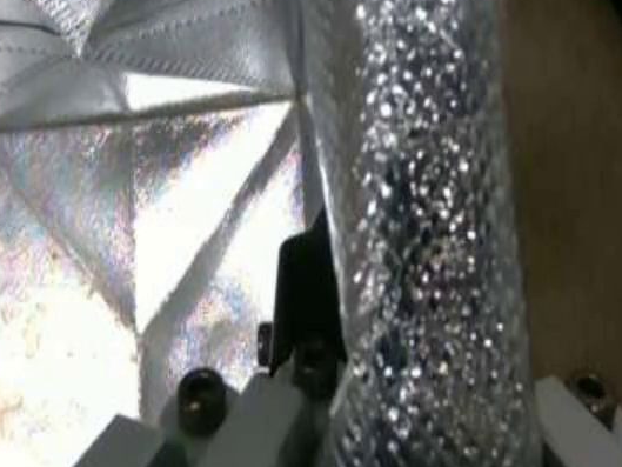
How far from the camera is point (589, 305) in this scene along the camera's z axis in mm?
835

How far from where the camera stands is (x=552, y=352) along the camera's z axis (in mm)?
803

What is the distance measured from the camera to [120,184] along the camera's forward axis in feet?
0.889

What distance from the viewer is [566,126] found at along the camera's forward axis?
96.0 cm

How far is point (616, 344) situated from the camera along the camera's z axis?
0.813 meters
